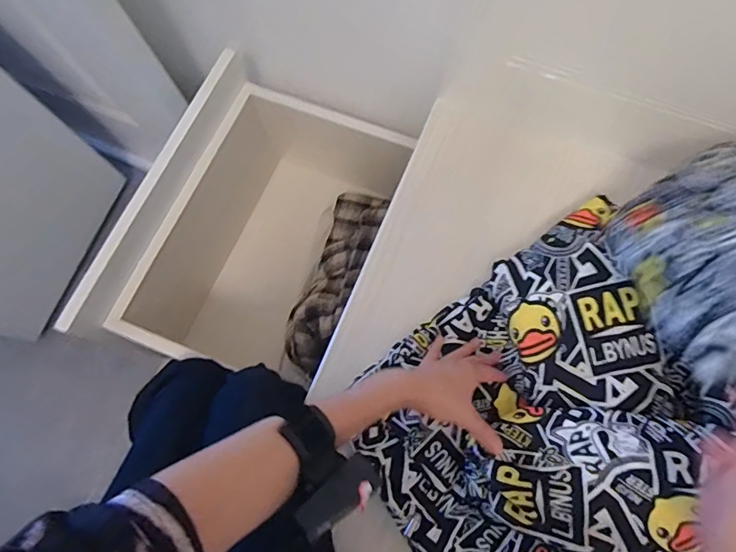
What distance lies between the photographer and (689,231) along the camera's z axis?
370mm

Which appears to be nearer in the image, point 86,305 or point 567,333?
point 567,333

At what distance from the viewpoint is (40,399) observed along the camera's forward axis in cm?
102.6

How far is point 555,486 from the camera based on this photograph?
1.424 ft

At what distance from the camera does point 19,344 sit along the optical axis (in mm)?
1015

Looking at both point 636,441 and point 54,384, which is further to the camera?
point 54,384

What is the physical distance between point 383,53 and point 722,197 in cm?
77.7

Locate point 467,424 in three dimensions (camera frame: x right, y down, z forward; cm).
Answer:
(9.5, 14.1, 44.1)

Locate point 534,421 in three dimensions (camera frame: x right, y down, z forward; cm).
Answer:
(16.7, 14.5, 45.9)

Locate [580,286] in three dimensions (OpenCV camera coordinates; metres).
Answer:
(0.227, 0.011, 0.484)

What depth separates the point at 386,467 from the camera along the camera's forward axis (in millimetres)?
490

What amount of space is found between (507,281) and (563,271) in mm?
60

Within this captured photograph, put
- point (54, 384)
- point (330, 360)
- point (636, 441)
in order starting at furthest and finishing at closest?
point (54, 384)
point (330, 360)
point (636, 441)

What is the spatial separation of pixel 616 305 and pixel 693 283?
4.51 inches

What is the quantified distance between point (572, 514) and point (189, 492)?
339 millimetres

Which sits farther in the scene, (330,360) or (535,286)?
(330,360)

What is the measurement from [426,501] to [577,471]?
0.16 metres

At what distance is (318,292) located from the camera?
73.4 centimetres

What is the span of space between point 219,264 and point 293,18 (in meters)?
0.48

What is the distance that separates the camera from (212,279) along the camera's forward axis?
0.91 metres

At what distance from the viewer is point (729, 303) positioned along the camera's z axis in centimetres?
33.6

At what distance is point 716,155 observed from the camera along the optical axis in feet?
1.33

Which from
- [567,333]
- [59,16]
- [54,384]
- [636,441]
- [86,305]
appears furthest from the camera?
[59,16]
